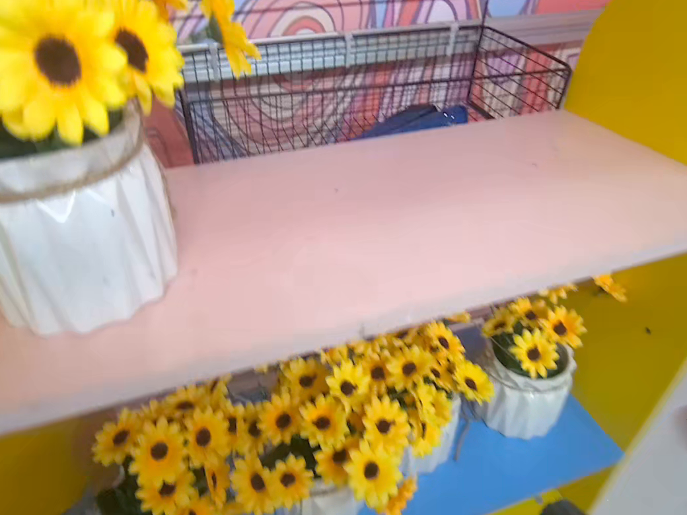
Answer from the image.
Compute the depth of point (283, 210) in camera coordinates. Measure in cm. Number only.
29.1

Compute the depth of point (356, 201) in camera coordinates. Measure in cm. Number only.
30.3

Compute the depth of point (92, 273) in camera coordinates. Measure in cm. Number only.
19.0

Compute the depth of point (337, 185) in camera coordinates. Measure in cm. Number only.
31.9

Compute the depth of point (331, 435) in camera coordinates. Measure in cm. Number only.
29.8

Compute the depth of point (72, 193) in camera coordinates. Measure in cm. Number only.
17.3

So how far away from us is point (27, 358) in this picture, in cm? Number only.
18.9

what is distance between point (331, 435) and point (337, 185)
Measure in cm. Number only.
16.3

